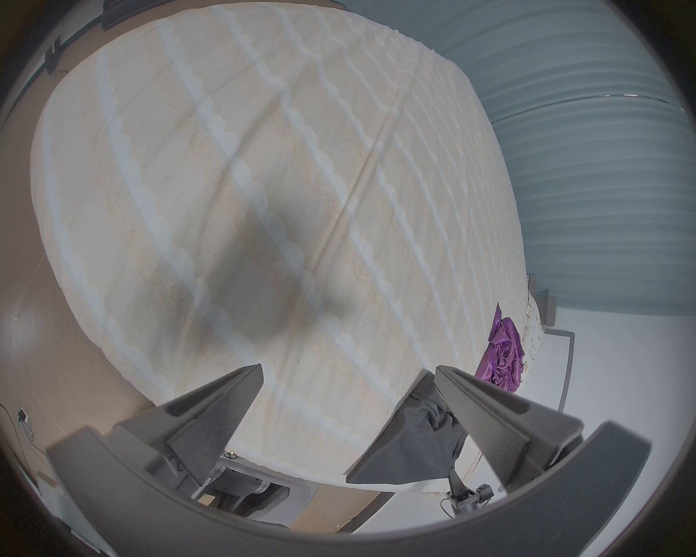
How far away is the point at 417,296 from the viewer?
247 mm

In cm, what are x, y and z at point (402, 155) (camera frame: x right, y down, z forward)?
(7.5, -16.6, 22.2)

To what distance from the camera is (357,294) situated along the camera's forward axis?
7.45 inches

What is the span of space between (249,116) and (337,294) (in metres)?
0.178

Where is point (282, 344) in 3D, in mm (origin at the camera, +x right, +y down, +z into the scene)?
(-53, 55, 148)

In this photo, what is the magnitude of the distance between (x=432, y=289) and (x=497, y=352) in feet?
1.420

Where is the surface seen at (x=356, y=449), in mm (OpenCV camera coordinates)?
(14, 229, 199)

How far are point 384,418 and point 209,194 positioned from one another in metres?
0.320

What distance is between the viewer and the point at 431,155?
0.267 meters

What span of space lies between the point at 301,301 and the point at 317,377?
76mm

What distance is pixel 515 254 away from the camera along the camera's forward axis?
28.45 inches

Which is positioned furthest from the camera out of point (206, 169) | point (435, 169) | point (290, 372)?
point (435, 169)

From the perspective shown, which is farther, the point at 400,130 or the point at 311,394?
the point at 400,130

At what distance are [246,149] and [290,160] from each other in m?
0.038

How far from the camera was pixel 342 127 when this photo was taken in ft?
0.551

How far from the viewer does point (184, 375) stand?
104mm

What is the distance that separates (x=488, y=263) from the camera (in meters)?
0.429

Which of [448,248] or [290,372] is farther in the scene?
[448,248]

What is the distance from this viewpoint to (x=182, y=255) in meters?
0.104

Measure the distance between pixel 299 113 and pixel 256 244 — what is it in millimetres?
133

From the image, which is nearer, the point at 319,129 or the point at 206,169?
the point at 206,169

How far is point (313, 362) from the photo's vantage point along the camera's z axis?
164mm

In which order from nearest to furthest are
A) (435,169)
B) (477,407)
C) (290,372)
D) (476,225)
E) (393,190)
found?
1. (477,407)
2. (290,372)
3. (393,190)
4. (435,169)
5. (476,225)
